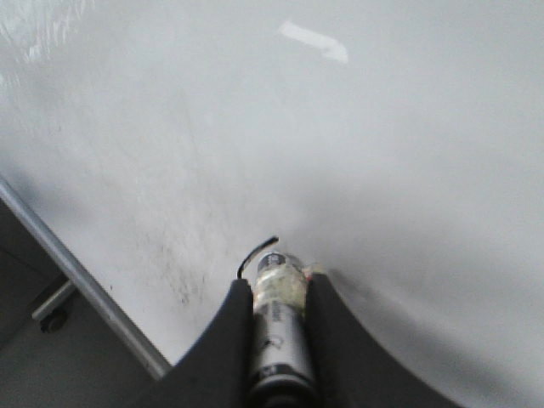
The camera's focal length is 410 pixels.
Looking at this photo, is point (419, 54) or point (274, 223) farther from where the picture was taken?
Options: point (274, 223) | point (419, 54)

point (274, 223)

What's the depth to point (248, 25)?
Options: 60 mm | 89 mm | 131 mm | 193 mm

193 mm

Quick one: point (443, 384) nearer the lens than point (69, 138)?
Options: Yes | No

Yes

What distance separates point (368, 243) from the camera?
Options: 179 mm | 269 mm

179 mm

